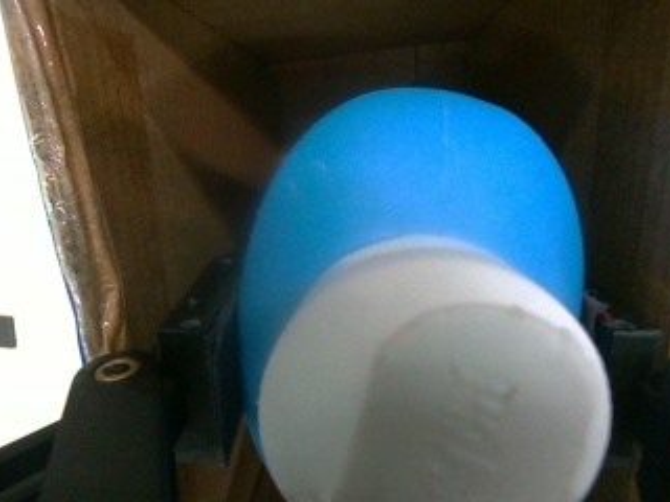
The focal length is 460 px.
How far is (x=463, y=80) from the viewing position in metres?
0.221

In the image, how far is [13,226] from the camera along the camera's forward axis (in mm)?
282

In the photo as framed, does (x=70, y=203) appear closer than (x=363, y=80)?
Yes

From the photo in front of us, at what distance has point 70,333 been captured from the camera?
0.975ft

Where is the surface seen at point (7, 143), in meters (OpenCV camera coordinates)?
(-0.193, -0.063, 0.268)

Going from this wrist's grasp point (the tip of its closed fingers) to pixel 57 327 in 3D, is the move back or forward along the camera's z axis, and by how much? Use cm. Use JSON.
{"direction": "forward", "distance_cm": 18.4}

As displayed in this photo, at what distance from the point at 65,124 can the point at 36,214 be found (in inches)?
9.67

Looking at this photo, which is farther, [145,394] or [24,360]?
[24,360]

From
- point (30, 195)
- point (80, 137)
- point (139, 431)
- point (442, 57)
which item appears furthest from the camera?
point (30, 195)

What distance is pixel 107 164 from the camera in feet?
0.286

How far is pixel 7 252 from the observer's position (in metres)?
0.287

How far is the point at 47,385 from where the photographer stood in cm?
30.9

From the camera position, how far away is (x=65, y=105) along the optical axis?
7.4cm

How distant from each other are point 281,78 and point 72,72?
157 millimetres

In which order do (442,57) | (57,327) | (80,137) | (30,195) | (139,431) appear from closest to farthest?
1. (139,431)
2. (80,137)
3. (442,57)
4. (30,195)
5. (57,327)

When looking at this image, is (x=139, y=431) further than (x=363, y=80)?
No

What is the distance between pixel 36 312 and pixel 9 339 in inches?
1.16

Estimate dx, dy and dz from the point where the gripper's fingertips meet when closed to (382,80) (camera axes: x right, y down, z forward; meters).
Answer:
(0.012, -0.092, 0.111)

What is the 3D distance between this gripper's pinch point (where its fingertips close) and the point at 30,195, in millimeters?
257

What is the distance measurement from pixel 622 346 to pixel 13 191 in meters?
0.320

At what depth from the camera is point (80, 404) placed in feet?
0.203

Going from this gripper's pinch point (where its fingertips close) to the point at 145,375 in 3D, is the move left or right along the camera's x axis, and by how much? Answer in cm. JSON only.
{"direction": "left", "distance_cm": 3.9}

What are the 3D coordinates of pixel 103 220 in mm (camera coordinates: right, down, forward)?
(-42, -6, 83)

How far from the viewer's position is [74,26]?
8.0 cm

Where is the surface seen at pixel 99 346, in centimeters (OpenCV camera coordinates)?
(-3.6, 1.5, 6.9)

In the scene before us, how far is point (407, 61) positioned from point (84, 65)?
0.560ft

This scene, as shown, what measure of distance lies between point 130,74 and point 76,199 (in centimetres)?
3.5
